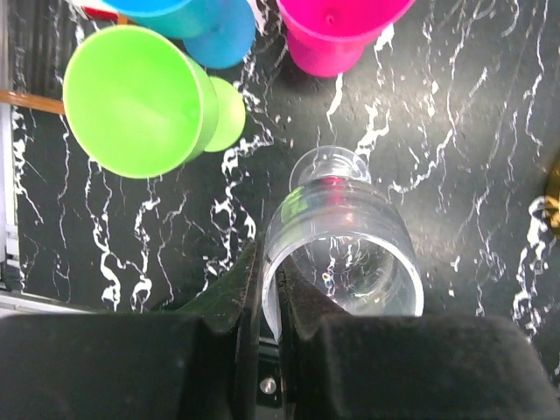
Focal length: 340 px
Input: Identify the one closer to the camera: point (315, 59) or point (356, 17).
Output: point (356, 17)
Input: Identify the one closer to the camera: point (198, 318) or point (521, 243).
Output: point (198, 318)
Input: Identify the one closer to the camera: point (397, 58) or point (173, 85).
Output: point (173, 85)
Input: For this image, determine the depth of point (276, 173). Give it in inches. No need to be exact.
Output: approx. 14 in
